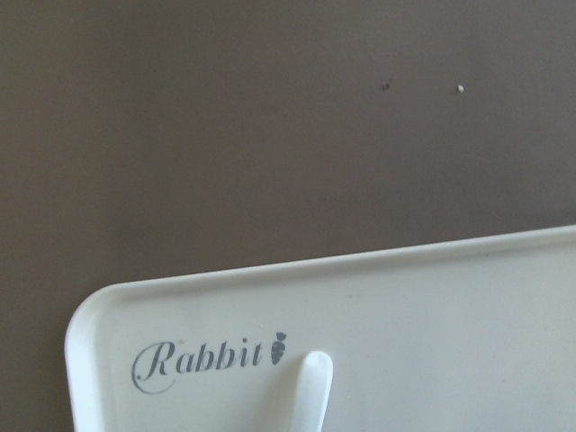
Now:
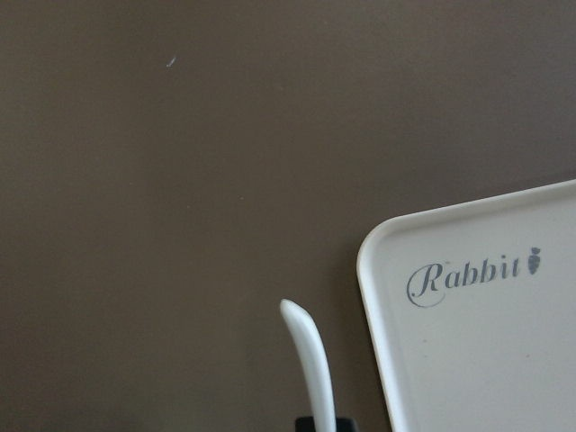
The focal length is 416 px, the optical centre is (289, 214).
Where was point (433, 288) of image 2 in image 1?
[162, 371]
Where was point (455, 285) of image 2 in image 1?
[187, 370]
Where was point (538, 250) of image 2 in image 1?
[284, 336]
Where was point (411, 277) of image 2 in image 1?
[139, 356]
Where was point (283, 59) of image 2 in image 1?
[19, 64]
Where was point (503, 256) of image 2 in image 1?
[244, 340]
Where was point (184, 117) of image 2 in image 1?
out of view
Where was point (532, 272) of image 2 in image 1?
[274, 362]
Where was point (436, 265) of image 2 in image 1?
[168, 344]
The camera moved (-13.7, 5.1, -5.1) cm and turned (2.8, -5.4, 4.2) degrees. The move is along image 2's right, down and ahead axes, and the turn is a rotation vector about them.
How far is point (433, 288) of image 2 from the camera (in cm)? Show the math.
In image 1: (162, 371)
Lens distortion: small
With the camera's turn undone = (162, 371) rotated by (-2.8, 5.4, -4.2) degrees = (214, 398)
Shift in x = 214 - 433 = -219 px
Pixels from centre = 214 - 289 = -75 px
Depth = (focal length * move right - pixels from centre * move ahead) / shift = (416 * (-13.7) - (-75) * (-5.1)) / (-219) = (-5699.2 - 382.5) / (-219) = -6081.7 / (-219) = 27.8 cm
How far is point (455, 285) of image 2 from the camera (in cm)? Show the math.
In image 1: (187, 370)
Lens distortion: small
With the camera's turn undone = (187, 370) rotated by (-2.8, 5.4, -4.2) degrees = (238, 396)
Shift in x = 238 - 455 = -217 px
Pixels from centre = 238 - 289 = -51 px
Depth = (focal length * move right - pixels from centre * move ahead) / shift = (416 * (-13.7) - (-51) * (-5.1)) / (-217) = (-5699.2 - 260.1) / (-217) = -5959.3 / (-217) = 27.5 cm
